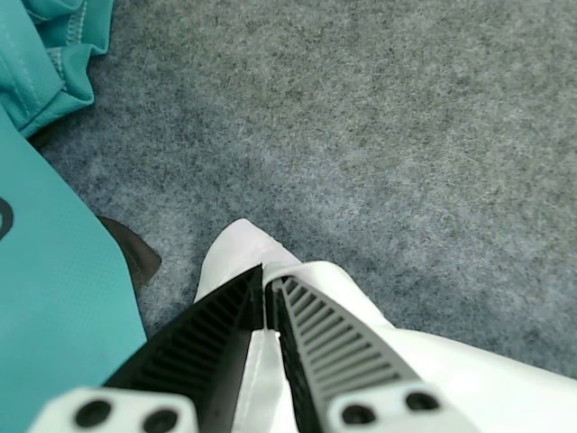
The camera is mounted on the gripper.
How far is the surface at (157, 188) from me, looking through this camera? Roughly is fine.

15 centimeters.

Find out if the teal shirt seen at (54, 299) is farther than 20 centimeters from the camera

no

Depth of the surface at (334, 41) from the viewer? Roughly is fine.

Roughly 15 centimeters.

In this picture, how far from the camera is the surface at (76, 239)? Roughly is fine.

It's about 13 centimeters away.

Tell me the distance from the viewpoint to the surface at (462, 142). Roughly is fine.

Roughly 16 centimeters.

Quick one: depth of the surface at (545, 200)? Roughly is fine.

Depth: 17 centimeters.

